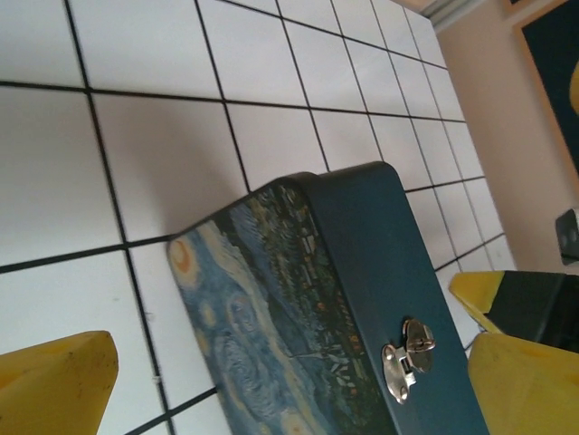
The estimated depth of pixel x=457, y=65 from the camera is 666 millimeters.
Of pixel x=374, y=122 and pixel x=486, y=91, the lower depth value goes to pixel x=374, y=122.
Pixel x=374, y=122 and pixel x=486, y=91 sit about 355 millimeters from each other.
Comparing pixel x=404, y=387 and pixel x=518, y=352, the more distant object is pixel x=404, y=387.
